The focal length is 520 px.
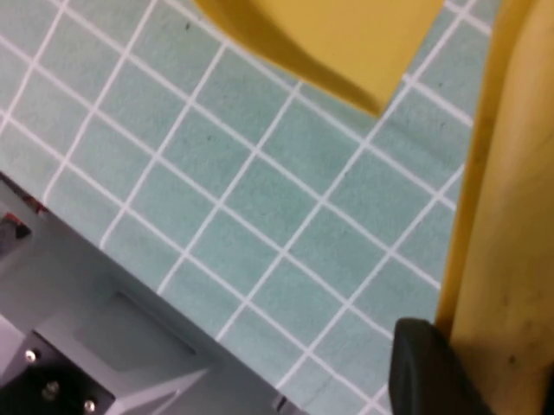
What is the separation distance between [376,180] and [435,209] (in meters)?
0.034

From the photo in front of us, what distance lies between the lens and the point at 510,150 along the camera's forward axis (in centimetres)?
8.7

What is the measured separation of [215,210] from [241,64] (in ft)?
0.271

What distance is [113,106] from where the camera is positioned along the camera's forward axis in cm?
30.5

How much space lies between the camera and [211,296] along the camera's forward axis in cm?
31.4

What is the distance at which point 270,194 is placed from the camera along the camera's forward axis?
0.964 feet

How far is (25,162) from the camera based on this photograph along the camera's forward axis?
0.325 meters

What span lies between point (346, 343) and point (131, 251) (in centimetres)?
14.0

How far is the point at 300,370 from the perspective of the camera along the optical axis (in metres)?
0.309

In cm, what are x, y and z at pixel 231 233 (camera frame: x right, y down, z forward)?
(-2.5, 0.8, 30.4)

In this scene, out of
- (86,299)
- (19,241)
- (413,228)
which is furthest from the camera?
(19,241)

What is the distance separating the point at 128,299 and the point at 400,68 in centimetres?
32.8

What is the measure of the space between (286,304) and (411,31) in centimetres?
16.1

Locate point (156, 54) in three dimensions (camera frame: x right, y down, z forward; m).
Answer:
(-0.066, -0.092, 0.294)

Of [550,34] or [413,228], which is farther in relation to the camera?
[413,228]

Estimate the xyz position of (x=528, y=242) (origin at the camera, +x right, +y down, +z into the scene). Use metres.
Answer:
(0.043, 0.004, 0.090)

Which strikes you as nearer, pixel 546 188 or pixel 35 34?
pixel 546 188

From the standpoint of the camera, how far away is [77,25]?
0.301 meters

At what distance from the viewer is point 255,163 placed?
0.293m

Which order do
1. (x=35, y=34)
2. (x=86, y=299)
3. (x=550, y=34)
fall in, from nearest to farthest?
1. (x=550, y=34)
2. (x=35, y=34)
3. (x=86, y=299)

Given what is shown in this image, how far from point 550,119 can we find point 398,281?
8.28 inches

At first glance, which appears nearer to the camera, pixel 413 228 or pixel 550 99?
pixel 550 99

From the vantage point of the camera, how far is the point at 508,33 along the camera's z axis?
0.085m
